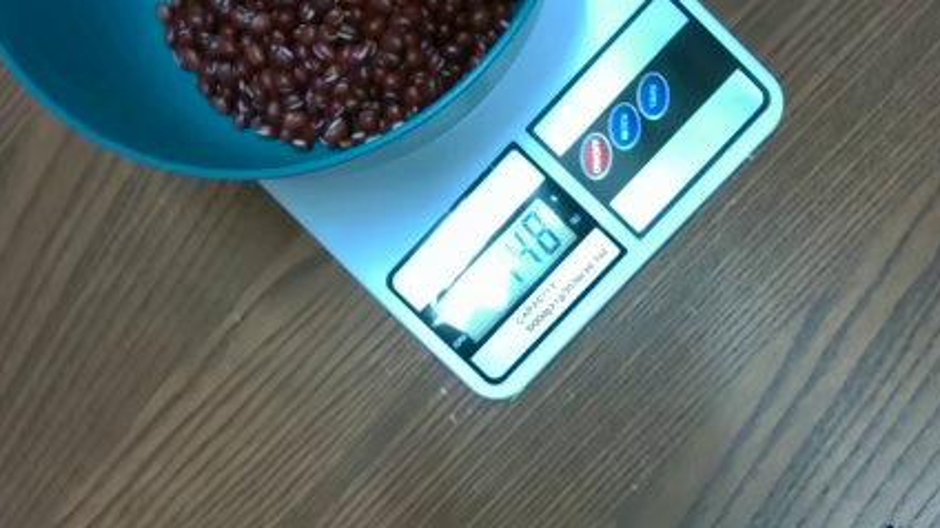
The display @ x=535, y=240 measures 0.8 inches across.
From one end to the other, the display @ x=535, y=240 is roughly 2.1 inches.
